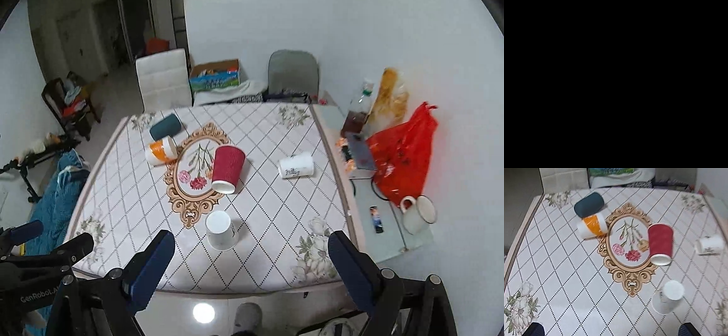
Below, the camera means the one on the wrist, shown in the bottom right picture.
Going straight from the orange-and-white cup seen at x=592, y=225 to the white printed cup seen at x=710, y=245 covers 15.9 in.
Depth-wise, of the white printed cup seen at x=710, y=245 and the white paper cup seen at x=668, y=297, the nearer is the white paper cup.
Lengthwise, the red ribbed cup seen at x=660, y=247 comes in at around 5.2 in.
